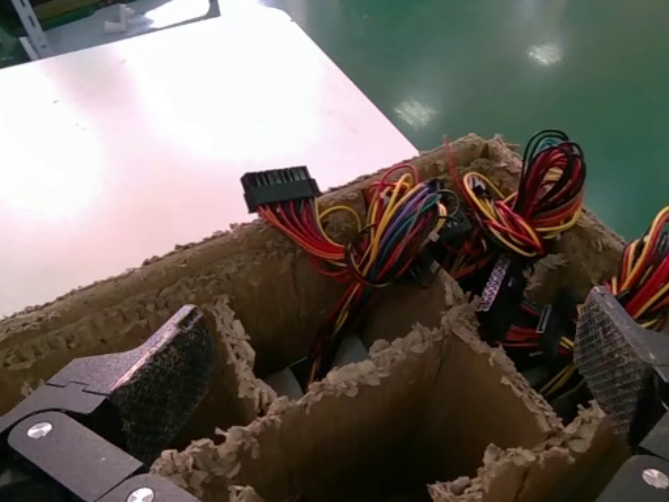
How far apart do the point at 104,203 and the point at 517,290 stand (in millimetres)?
602

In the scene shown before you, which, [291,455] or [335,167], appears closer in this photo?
[291,455]

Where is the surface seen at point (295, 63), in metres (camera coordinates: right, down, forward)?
(-0.064, -0.306, 0.947)

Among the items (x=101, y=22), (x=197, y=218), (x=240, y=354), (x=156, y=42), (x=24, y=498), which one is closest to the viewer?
(x=24, y=498)

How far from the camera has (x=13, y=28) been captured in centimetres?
155.2

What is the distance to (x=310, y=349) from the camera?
373 millimetres

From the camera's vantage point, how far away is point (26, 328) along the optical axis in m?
0.282

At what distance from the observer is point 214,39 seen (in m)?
1.010

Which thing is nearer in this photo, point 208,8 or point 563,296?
point 563,296

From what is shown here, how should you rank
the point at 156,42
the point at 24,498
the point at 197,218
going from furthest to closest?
the point at 156,42
the point at 197,218
the point at 24,498

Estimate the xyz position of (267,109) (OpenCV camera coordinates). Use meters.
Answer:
(-0.100, -0.212, 0.868)

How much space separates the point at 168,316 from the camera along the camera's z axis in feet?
1.037

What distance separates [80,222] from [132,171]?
0.345ft

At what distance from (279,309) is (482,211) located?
138 millimetres

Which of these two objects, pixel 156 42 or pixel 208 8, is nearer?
pixel 156 42

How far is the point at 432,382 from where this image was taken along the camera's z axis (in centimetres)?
33.0

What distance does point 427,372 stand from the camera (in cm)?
31.9

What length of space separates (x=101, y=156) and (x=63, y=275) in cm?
21.6

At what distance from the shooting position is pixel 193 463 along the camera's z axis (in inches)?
10.37

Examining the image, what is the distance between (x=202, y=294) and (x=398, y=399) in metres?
0.125

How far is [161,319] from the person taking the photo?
0.315m

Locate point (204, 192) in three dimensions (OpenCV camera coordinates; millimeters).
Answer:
(-169, -77, 756)

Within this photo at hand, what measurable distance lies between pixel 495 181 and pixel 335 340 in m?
0.144
